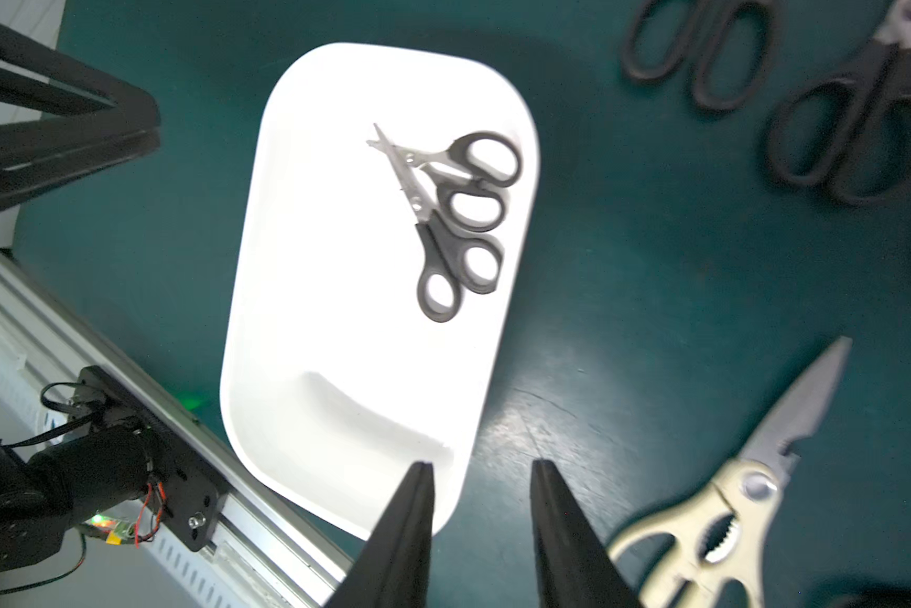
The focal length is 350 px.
[request] Tallying items from right to left across the image, does the black scissors at (879, 82) get tallied before the small black-handled steel scissors at (446, 248)?
[reply] yes
[request] From the camera's view, can you rule out the cream-handled scissors at (743, 493) being to the left of the small black-handled steel scissors at (446, 248)?
[reply] yes
[request] The black scissors at (879, 82) lands on which side, right or left, if the image is flipped side-to-side?
[reply] left
